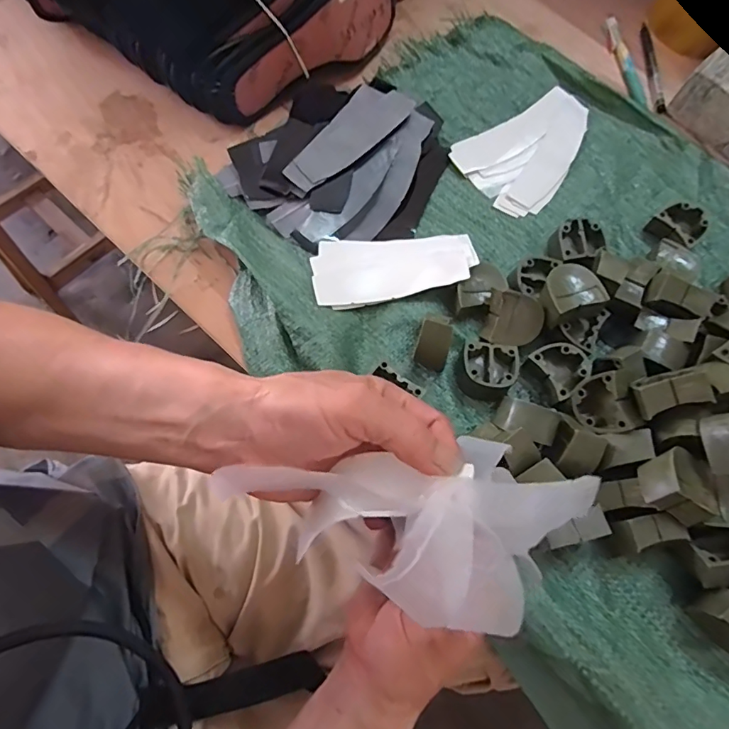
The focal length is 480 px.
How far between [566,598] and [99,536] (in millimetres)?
355

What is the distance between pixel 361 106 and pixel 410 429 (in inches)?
13.97

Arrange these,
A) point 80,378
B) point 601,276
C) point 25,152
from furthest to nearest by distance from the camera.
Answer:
point 25,152 > point 601,276 > point 80,378

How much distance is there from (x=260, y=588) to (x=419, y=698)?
173 mm

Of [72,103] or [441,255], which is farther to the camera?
[72,103]

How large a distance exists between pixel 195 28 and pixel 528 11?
1.244ft

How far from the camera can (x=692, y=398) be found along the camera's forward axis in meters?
0.330

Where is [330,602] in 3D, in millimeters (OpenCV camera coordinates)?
(-27, 189, 378)

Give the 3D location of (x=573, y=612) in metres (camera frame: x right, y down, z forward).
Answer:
(0.143, 0.169, 0.326)

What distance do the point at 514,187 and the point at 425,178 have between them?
0.087 meters

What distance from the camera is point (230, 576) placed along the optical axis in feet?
1.314

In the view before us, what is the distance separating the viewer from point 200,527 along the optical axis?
0.414 m

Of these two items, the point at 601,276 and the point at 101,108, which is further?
the point at 101,108

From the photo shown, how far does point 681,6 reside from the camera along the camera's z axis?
21.47 inches

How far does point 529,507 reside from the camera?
0.825 ft

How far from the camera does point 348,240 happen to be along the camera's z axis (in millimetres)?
433

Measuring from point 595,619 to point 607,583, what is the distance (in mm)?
33

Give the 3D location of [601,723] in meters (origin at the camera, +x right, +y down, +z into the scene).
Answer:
(0.161, 0.245, 0.323)

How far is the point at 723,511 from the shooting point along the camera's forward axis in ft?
1.052

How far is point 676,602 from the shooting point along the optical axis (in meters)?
0.346

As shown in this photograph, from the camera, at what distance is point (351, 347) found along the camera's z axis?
0.404 m

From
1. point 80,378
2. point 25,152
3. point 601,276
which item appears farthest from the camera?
point 25,152

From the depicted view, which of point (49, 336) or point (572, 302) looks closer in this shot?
point (49, 336)
